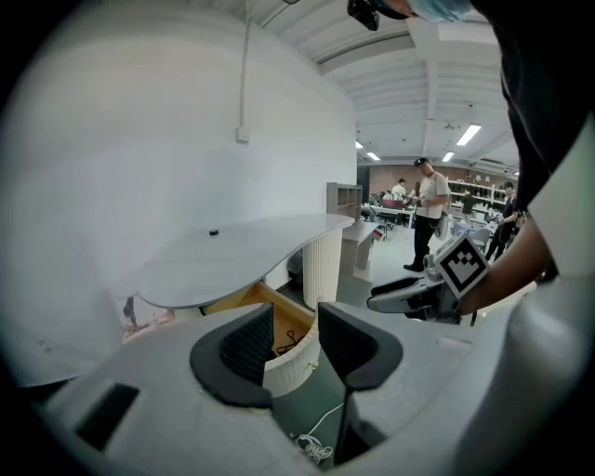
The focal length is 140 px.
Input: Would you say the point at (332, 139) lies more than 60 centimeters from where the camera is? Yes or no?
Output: yes
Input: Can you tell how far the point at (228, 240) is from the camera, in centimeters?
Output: about 58.6 centimeters
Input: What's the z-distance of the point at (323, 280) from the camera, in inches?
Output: about 40.6 inches
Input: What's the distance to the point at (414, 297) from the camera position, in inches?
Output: about 6.2 inches
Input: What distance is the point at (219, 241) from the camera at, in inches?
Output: about 23.0 inches
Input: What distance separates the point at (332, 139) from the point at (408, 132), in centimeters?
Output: about 337.6 centimeters
